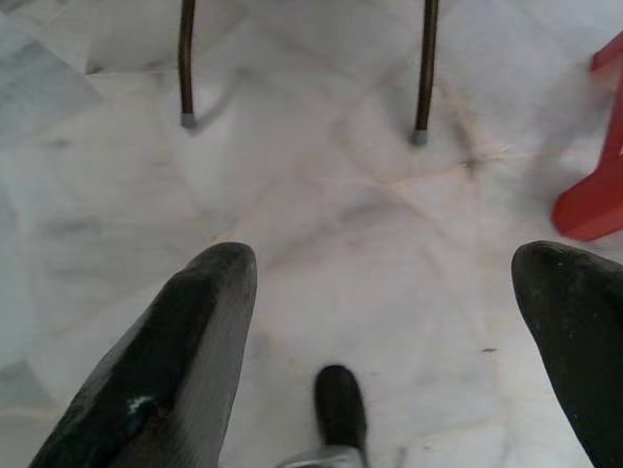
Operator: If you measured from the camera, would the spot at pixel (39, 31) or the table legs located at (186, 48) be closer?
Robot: the table legs located at (186, 48)
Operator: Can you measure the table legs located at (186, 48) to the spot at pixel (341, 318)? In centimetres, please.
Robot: 53.2 cm
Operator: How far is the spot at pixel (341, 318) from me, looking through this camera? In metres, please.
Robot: 0.679 m
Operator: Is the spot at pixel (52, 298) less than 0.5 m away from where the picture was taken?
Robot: no
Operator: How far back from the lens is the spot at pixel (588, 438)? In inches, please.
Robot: 3.0 in
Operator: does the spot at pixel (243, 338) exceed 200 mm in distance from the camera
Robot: no
